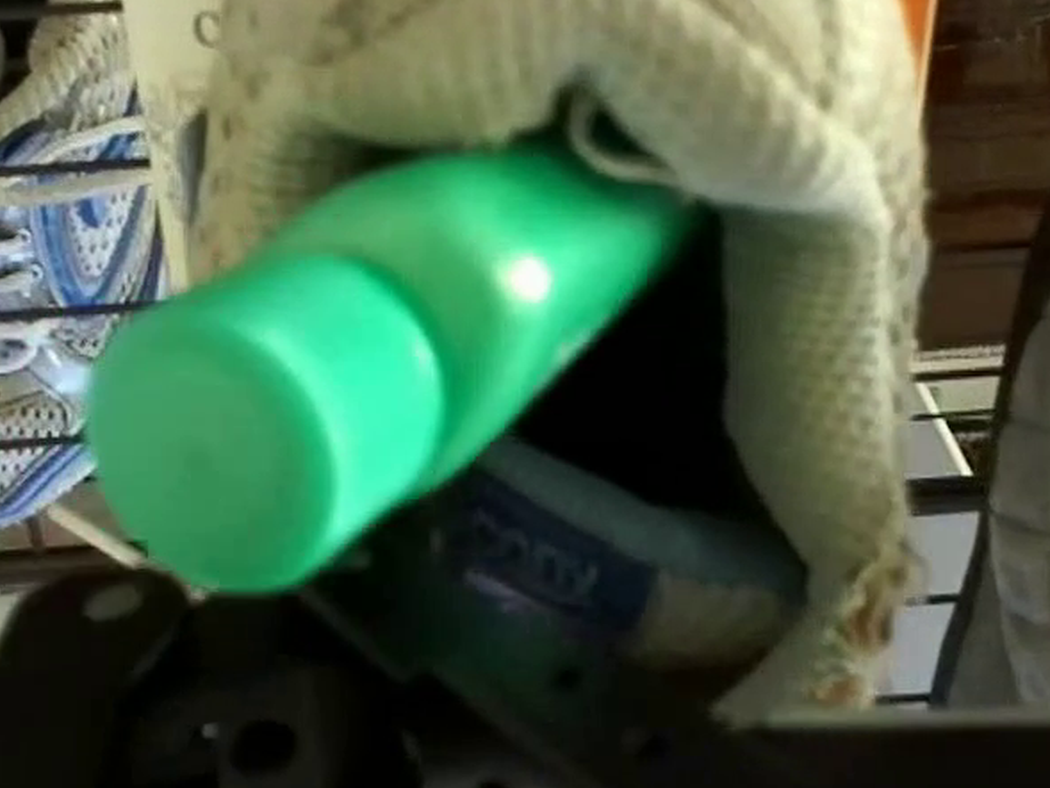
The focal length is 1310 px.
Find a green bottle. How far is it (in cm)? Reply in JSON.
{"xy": [303, 419], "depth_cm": 9.0}
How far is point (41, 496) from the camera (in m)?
0.419
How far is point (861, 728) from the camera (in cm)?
9.7
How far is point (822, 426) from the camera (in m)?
0.138
